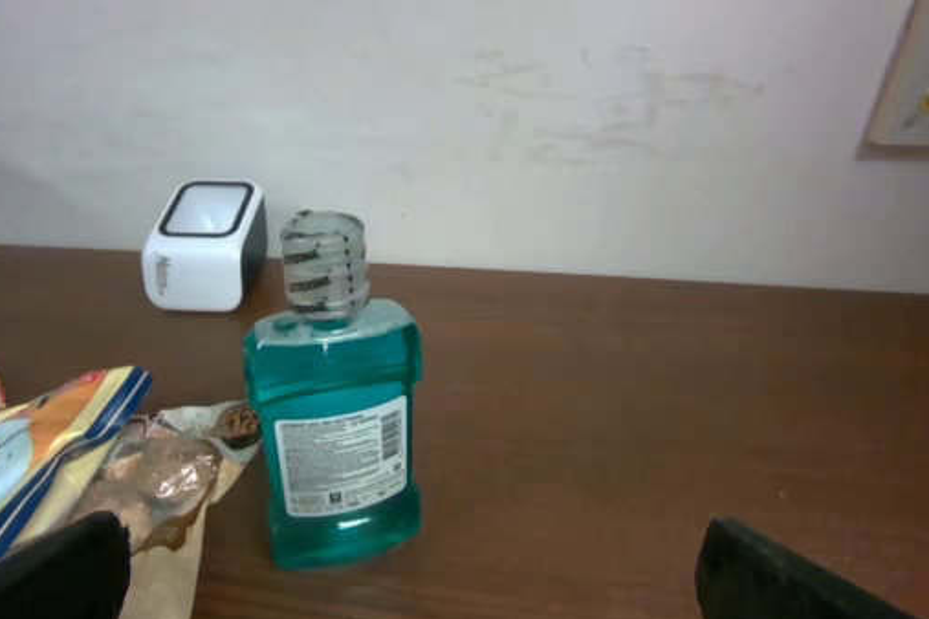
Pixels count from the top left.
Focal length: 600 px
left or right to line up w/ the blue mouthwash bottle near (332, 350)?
left

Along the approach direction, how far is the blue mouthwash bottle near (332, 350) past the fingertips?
~14.1 cm

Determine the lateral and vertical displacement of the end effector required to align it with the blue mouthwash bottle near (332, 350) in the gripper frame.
3.2 cm left / 3.6 cm down

